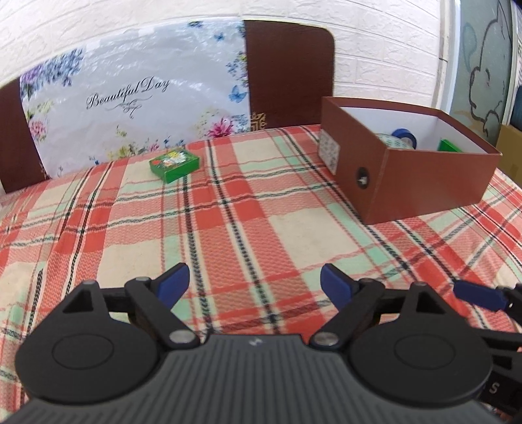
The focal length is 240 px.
<question>If the green box at pixel (175, 164) is the target, which direction of camera turn would correct the aim, left or right?
(A) right (B) left</question>
<answer>(B) left</answer>
<question>Suppose a robot must pull the green box at pixel (175, 164), not push it, so it lines up with the image centre. Which side of the green box at pixel (175, 164) should the gripper hold, left or right?
(A) right (B) left</question>
<answer>(A) right</answer>
<question>If the brown shoebox at pixel (408, 170) were slid sideways to the farther side edge of the photo, which edge would it reach, right or left?
(A) left (B) right</question>
<answer>(A) left</answer>
